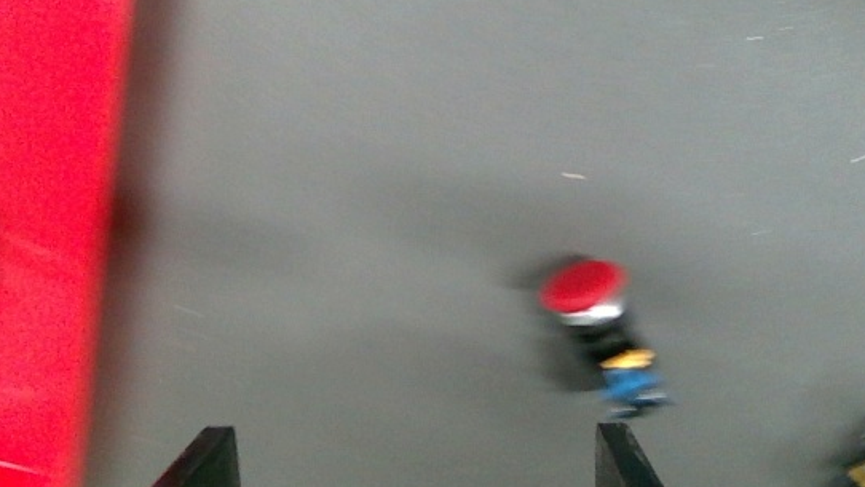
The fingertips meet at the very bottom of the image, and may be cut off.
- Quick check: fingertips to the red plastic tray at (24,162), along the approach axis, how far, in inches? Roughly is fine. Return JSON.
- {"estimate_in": 5}
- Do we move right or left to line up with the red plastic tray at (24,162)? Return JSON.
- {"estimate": "left"}
